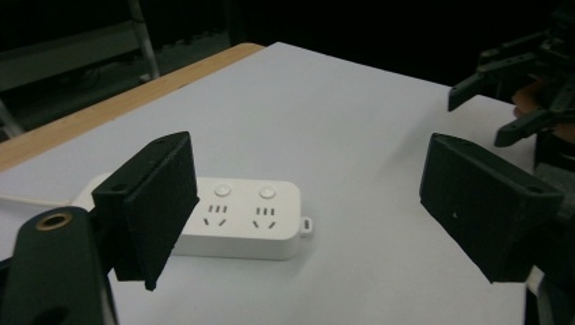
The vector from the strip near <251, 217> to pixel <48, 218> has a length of 19.2 cm.
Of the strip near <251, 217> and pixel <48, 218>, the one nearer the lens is pixel <48, 218>.
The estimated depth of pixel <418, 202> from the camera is 31.1 cm.
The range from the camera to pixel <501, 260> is 7.3 cm.
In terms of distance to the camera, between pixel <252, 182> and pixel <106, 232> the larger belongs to pixel <252, 182>.
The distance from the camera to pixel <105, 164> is 34.3 cm.
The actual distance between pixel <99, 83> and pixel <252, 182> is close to 202.2 cm.
